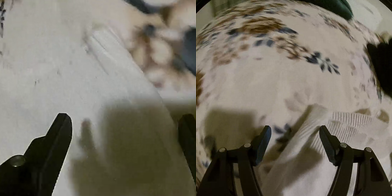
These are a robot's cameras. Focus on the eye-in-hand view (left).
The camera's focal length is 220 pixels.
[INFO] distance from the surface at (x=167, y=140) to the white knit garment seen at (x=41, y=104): 0.158 m.
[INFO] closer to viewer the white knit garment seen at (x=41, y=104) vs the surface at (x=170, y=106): The surface at (x=170, y=106).
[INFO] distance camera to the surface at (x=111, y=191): 0.226 m.
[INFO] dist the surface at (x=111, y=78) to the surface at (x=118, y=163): 0.088 m.
